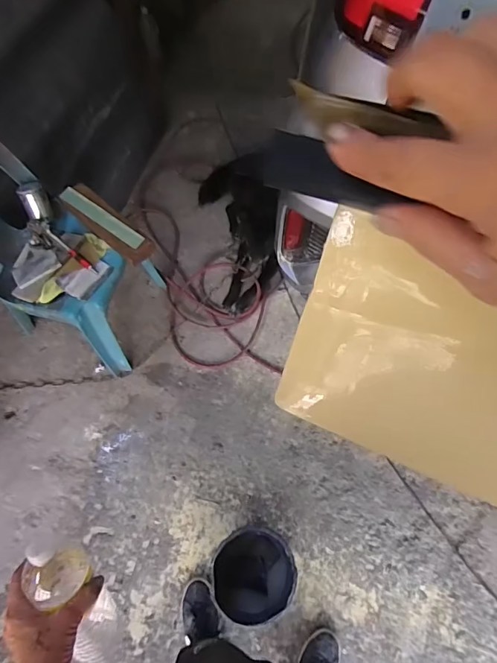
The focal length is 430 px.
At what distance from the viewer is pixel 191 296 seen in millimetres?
1676

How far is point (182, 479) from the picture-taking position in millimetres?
1390

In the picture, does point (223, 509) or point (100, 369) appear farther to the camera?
point (100, 369)

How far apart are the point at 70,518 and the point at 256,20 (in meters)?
2.331

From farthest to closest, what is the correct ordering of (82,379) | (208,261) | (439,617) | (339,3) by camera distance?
(208,261), (82,379), (439,617), (339,3)

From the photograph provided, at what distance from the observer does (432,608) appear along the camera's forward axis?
1254 mm

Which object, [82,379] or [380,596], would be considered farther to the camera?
[82,379]

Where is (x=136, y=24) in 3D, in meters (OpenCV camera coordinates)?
(-0.505, -1.383, 1.948)

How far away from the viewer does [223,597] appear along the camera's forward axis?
41.81 inches

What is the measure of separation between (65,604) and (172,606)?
86.0 centimetres

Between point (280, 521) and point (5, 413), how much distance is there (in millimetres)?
970

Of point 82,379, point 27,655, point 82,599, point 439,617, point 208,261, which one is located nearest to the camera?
point 27,655

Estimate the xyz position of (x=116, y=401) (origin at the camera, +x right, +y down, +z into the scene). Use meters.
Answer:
(-0.451, 0.238, 1.477)

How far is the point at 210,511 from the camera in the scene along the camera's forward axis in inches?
53.38

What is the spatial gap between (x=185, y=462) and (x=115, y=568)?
0.353m

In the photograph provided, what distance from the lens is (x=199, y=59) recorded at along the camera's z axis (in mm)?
2163

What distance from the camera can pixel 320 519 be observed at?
52.98 inches

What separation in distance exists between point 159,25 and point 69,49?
74.7 centimetres

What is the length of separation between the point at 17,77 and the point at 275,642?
1851mm

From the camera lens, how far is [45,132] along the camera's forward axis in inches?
56.94

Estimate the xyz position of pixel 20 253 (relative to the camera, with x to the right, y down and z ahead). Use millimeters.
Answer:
(-689, -235, 1306)

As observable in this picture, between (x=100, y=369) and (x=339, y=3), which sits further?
(x=100, y=369)

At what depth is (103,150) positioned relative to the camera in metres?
1.650
